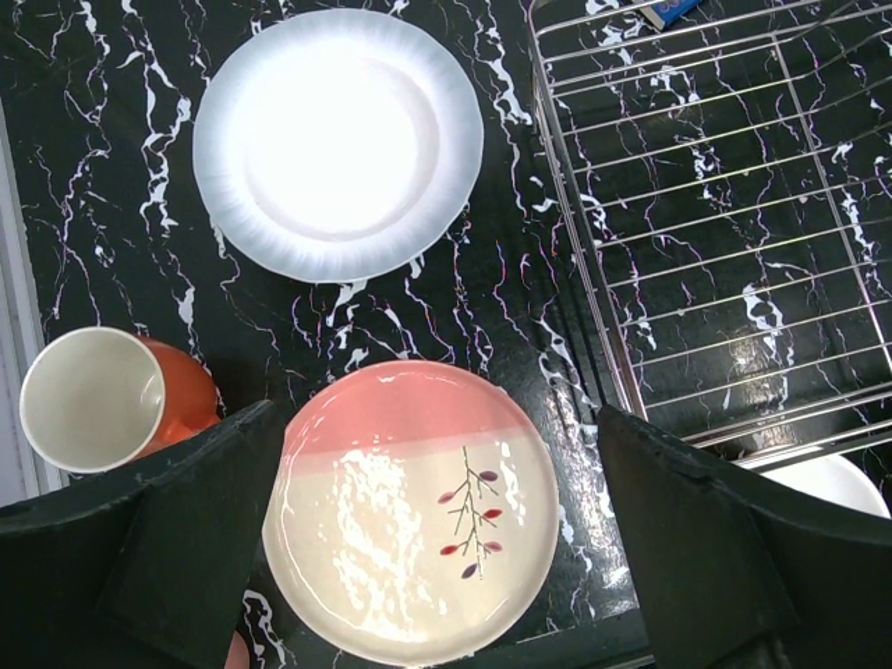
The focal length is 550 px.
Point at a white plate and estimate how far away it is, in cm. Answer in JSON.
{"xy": [339, 145], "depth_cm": 41.4}
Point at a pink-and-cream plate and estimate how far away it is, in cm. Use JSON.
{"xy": [410, 528], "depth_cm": 38.5}
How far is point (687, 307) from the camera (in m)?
0.413
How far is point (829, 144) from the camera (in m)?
0.430
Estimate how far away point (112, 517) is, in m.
0.071
